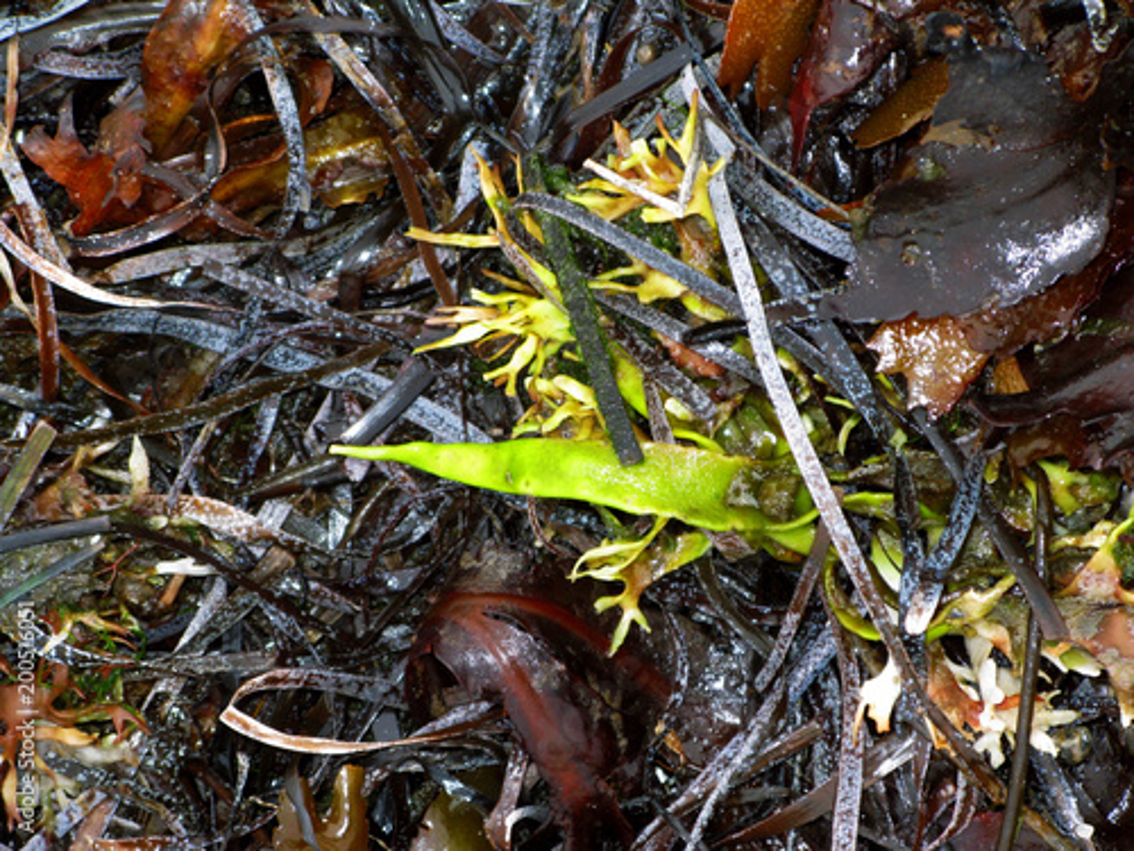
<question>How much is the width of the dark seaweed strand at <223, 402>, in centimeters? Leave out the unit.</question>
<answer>0.4</answer>
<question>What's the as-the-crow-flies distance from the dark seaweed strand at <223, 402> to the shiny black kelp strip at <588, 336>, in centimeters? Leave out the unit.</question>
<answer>8.1</answer>
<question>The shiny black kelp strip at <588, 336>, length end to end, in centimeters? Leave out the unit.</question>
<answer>5.2</answer>
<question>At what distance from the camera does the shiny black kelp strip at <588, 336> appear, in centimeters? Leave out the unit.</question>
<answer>21.0</answer>
